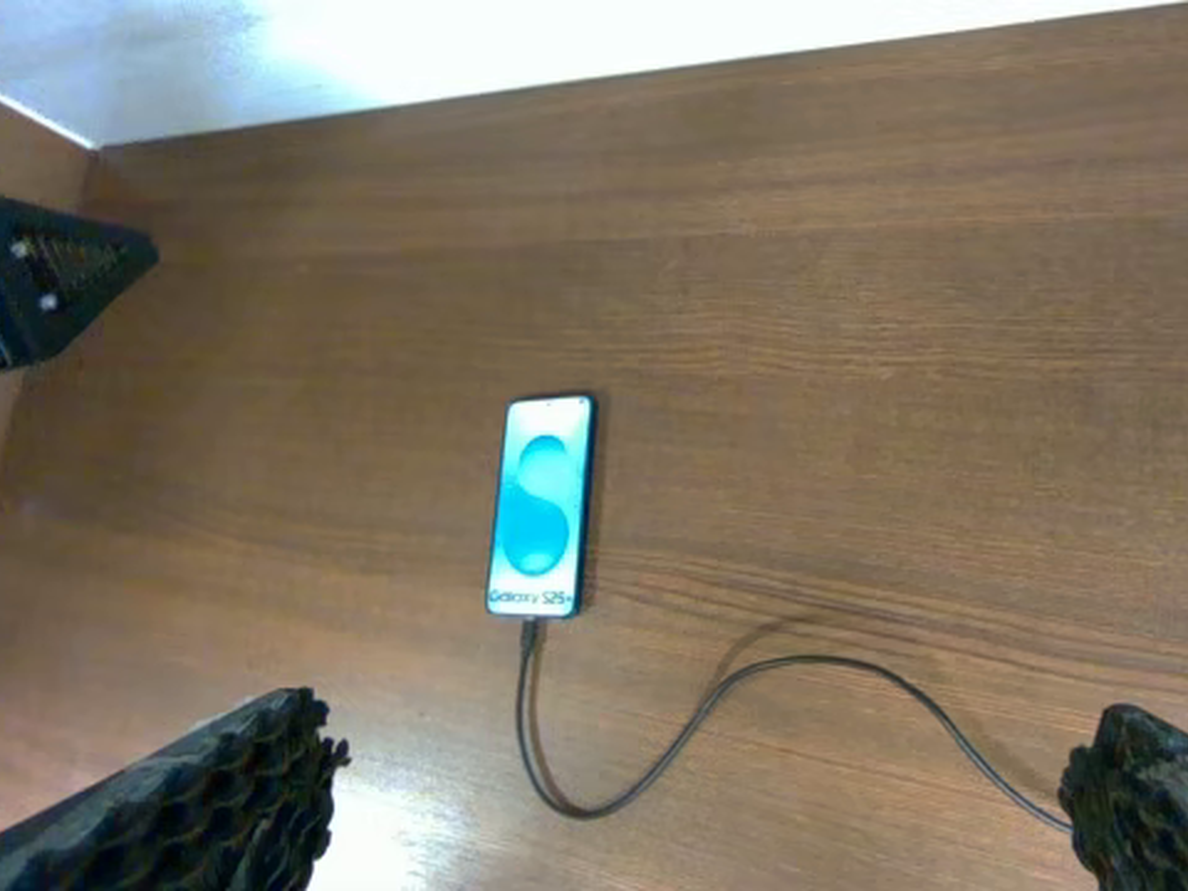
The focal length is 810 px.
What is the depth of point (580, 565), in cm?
55.4
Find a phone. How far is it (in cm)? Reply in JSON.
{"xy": [550, 431], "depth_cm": 58.5}
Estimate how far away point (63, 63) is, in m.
0.765
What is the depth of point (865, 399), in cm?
51.4
